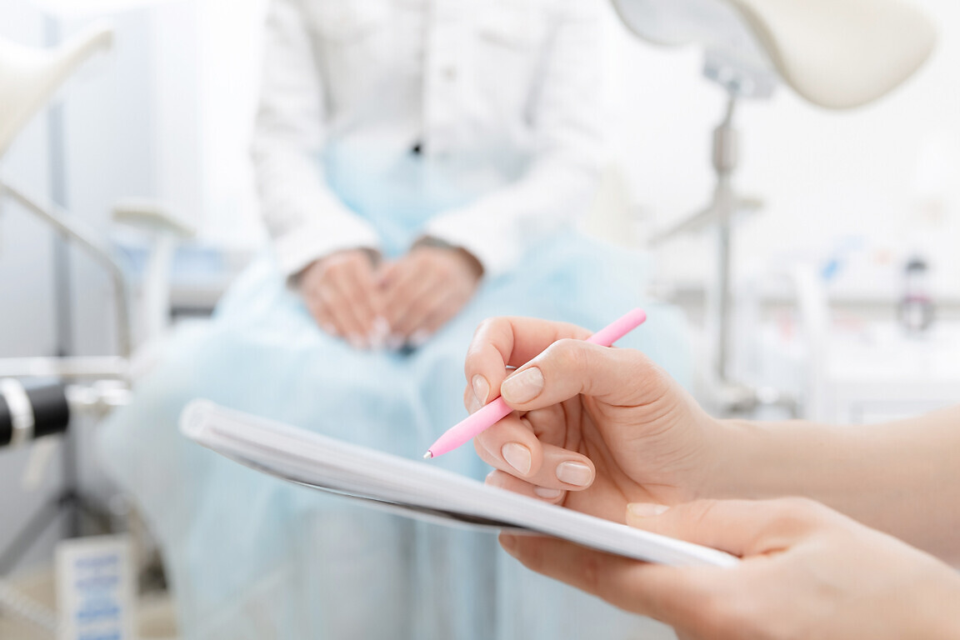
Prompt: If you measured from the camera, would the white paper stack or the pink pen seen at (502,407) be closer?
Response: Should be the white paper stack.

